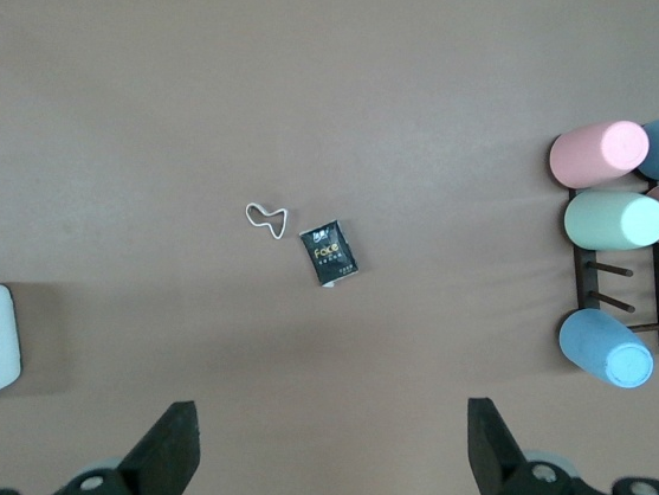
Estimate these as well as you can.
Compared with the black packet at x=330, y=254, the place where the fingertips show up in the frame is lower.
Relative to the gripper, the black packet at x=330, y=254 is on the left.
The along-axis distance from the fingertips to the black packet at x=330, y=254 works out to 43 centimetres.
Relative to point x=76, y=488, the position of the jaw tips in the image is higher.
